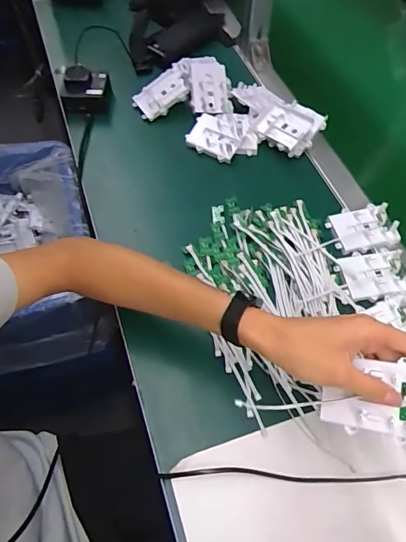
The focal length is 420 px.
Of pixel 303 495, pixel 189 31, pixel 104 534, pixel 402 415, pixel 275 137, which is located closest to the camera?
pixel 402 415

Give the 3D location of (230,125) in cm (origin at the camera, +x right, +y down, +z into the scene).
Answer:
(4.3, -22.4, 65.3)

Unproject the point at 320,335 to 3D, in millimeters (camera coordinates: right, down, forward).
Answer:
(98, 54, 351)

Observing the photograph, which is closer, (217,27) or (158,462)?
(158,462)

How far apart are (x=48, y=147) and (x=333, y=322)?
713mm

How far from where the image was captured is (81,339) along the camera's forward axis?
30.50 inches

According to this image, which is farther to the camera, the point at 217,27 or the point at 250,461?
the point at 217,27

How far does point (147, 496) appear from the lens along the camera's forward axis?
1.938ft

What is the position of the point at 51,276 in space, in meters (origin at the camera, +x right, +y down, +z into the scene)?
(-0.153, 0.006, 0.430)

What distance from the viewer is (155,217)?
593 millimetres

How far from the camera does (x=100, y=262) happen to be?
1.405ft

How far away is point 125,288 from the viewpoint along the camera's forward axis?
16.84 inches

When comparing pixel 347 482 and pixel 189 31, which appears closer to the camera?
pixel 347 482

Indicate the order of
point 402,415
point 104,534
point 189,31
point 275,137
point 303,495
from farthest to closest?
point 189,31, point 275,137, point 104,534, point 303,495, point 402,415

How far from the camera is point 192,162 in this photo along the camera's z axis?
0.650 metres

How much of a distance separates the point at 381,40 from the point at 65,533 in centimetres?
114.5

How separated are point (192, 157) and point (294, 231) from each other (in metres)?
0.205

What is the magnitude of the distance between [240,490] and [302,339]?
180mm

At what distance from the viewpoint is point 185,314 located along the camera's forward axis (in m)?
0.408

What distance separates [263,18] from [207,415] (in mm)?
684

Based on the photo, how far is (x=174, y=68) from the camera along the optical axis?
72.1cm

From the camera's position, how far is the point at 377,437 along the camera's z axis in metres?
0.441

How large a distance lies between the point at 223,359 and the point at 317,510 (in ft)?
0.568
